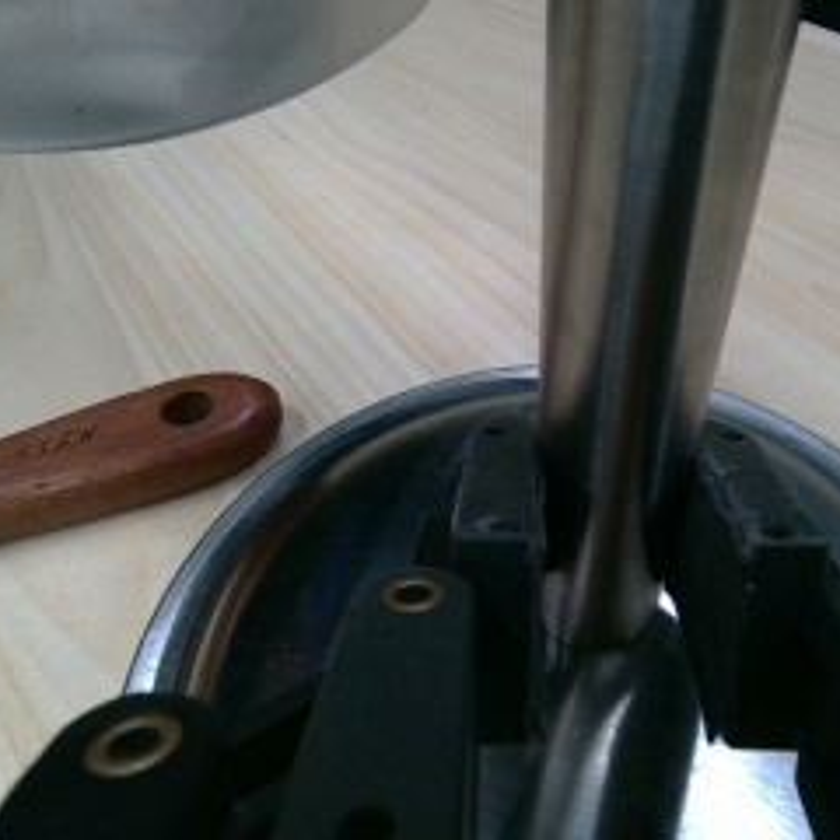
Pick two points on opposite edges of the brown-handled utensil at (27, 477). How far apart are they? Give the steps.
Real size ≈ 1.9 cm
Opposite edges: (16, 436), (43, 531)
Apparent size = √((43 − 16)² + (531 − 436)²) = 99 px
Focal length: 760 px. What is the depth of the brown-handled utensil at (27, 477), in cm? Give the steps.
Depth = focal length × real size / apparent size = 760 × 1.9 / 99 = 14.6 cm
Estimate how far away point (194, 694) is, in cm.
10.0
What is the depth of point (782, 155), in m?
0.264
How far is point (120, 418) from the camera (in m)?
0.149
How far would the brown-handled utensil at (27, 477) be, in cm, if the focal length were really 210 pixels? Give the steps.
Depth = focal length × real size / apparent size = 210 × 1.9 / 99 = 4.0 cm
